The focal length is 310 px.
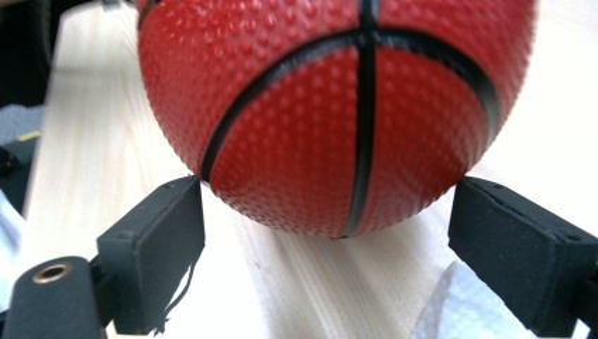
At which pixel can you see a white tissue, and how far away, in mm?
(457, 312), 125 mm

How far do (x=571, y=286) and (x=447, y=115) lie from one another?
41 mm

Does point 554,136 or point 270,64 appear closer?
point 270,64

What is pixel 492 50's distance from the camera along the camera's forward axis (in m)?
0.06

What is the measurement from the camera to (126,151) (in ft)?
0.70

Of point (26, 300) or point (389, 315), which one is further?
point (389, 315)

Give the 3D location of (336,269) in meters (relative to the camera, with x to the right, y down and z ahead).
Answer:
(0.018, 0.046, 0.143)

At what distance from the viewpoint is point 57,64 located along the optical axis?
1.040 feet

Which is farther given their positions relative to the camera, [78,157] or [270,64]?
[78,157]

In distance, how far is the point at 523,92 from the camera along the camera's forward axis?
0.659ft

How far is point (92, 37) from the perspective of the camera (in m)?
0.35

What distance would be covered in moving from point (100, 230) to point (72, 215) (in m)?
0.03

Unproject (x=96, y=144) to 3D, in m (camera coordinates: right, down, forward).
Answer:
(-0.148, -0.018, 0.224)

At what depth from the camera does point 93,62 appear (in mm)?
307

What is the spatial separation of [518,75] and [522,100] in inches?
6.38

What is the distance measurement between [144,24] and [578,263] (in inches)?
4.08

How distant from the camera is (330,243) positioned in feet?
0.50

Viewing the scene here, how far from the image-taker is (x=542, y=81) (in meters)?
0.20
